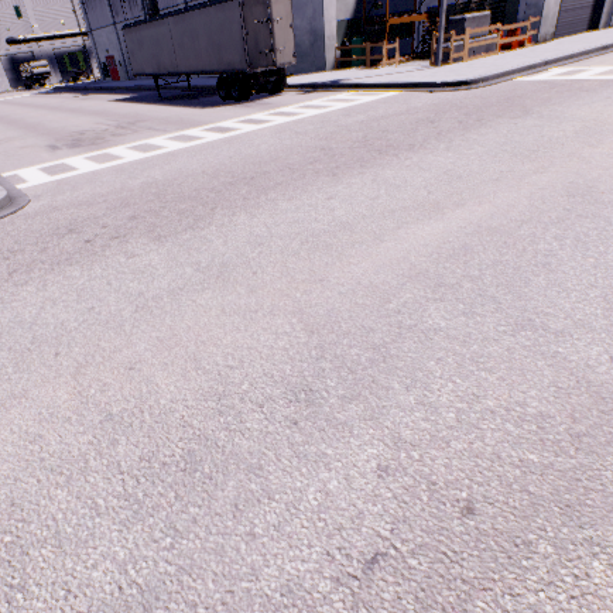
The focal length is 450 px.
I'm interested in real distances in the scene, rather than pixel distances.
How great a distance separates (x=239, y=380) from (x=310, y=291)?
1718mm

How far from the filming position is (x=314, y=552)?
8.16ft

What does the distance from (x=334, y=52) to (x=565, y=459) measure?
98.4 feet

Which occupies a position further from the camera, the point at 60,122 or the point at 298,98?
the point at 60,122

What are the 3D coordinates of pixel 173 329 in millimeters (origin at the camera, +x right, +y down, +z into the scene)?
(-1457, 273, 4804)

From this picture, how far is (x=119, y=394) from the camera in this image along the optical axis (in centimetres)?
388

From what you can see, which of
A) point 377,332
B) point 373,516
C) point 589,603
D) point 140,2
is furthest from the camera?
point 140,2

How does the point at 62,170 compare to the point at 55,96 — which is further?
the point at 55,96

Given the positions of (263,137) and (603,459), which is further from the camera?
(263,137)

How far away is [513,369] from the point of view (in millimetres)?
3841

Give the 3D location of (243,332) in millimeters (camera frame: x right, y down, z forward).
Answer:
(-662, 294, 4647)

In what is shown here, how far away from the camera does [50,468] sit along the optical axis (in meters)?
3.16

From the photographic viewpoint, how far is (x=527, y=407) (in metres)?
3.44

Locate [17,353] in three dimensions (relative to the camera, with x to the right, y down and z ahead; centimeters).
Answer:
(-312, 52, 461)

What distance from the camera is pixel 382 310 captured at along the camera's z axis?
4.83 m

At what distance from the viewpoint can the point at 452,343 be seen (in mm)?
4216

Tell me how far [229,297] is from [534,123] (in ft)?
32.7

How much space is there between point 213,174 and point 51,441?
8.40m

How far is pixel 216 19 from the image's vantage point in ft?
72.3

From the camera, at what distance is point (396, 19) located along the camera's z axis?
93.6 feet

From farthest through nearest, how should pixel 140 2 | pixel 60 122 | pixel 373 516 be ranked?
1. pixel 140 2
2. pixel 60 122
3. pixel 373 516

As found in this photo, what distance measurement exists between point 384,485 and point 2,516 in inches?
103

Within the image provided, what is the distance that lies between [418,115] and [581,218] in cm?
917
